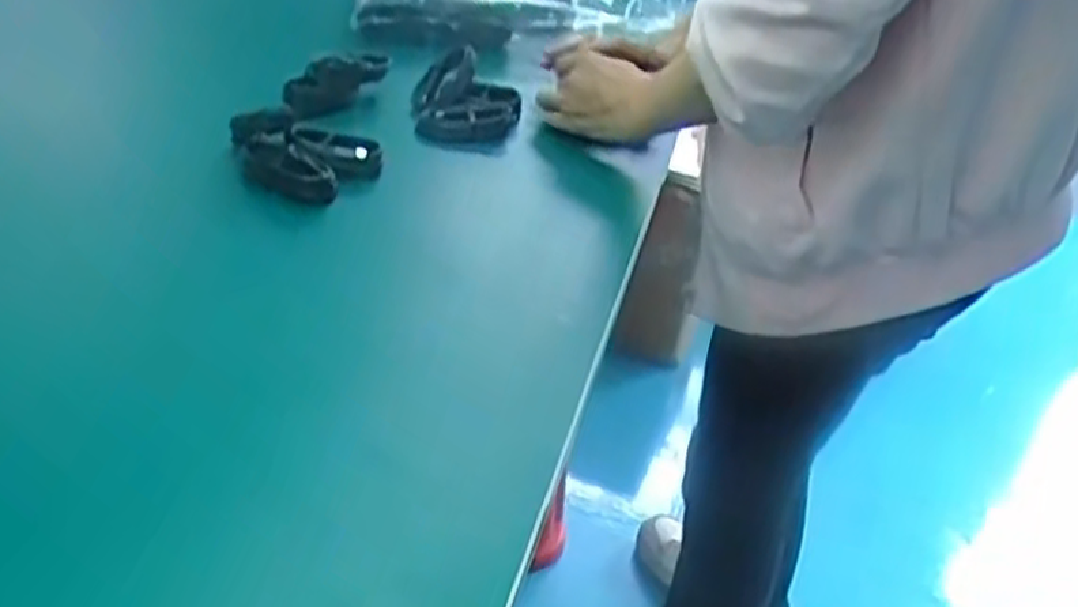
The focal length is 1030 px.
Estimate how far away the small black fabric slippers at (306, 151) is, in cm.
71.0
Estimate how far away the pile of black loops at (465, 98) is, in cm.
80.5
